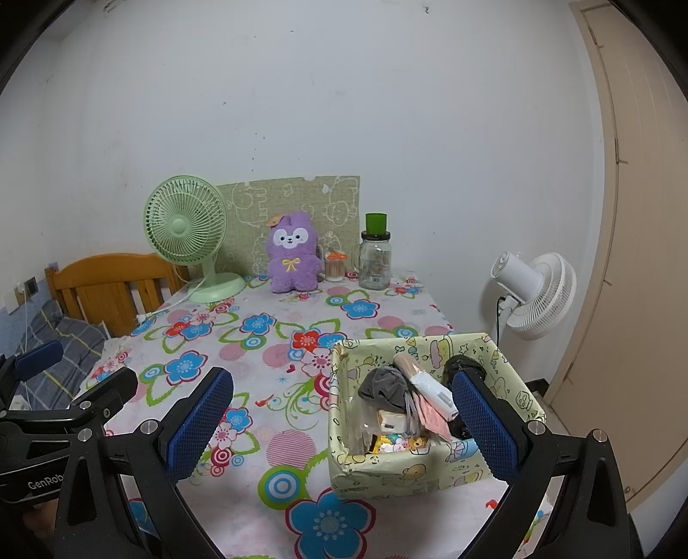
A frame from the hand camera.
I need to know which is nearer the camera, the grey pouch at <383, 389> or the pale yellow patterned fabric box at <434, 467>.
the pale yellow patterned fabric box
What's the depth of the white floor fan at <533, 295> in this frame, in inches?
24.9in
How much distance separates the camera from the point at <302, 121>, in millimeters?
615mm
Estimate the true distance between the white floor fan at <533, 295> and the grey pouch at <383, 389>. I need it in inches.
25.7in
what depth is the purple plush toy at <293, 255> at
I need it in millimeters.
652mm
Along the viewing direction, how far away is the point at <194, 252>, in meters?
0.544m
